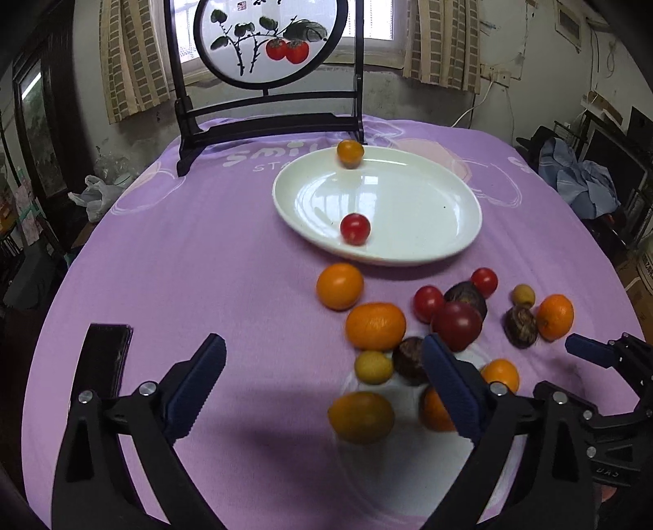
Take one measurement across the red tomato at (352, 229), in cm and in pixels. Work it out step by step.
Real size ≈ 3.0 cm
Edge pixels: (340, 229), (370, 229)
Size in the image = 370 − 340 = 30 px
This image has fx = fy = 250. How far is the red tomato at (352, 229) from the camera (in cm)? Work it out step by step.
Depth = focal length × real size ÷ size in the image = 250 × 3.0 ÷ 30 = 25.0 cm
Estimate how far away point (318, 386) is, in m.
0.171
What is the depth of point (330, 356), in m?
0.186
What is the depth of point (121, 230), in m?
0.286
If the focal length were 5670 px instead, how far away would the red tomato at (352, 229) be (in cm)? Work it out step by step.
Depth = focal length × real size ÷ size in the image = 5670 × 3.0 ÷ 30 = 567.0 cm
